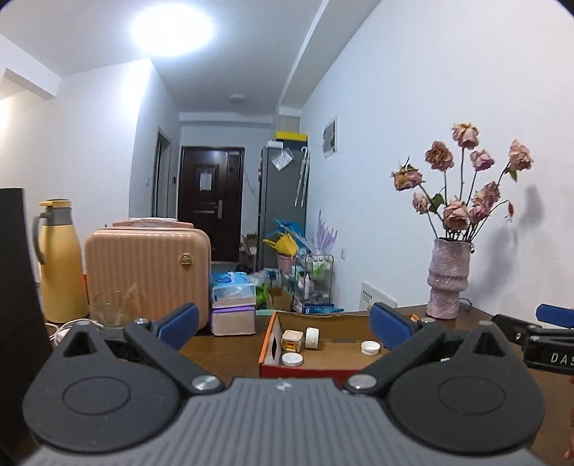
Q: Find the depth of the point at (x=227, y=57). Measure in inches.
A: That's 95.7 in.
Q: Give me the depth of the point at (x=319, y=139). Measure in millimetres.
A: 2707 mm.
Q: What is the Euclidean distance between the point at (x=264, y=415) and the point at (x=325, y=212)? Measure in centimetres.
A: ~251.0 cm
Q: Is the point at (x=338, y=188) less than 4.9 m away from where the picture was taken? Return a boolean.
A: True
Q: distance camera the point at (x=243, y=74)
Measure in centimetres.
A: Somewhere near 285.4 cm.
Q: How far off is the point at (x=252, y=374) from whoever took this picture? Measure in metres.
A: Around 0.440 m.
